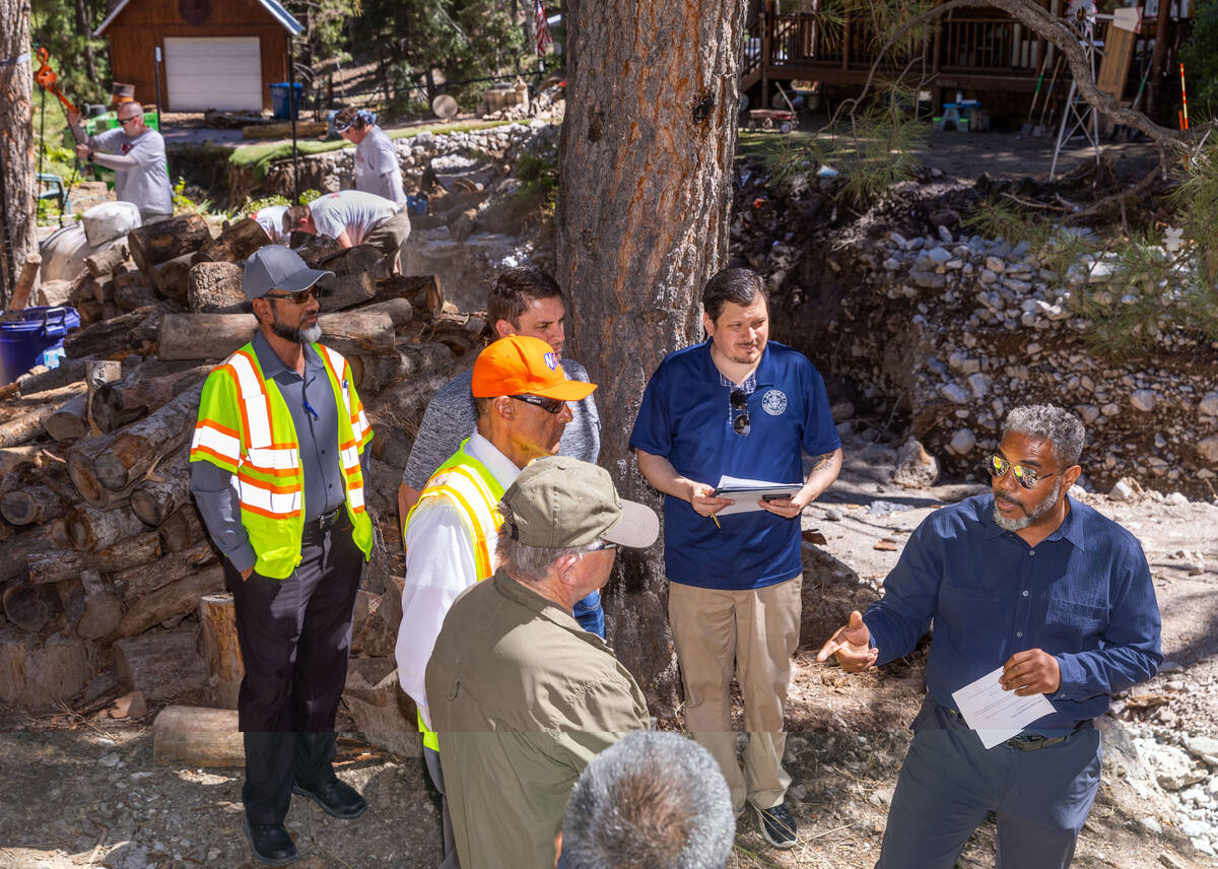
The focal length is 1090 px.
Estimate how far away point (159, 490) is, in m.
5.129
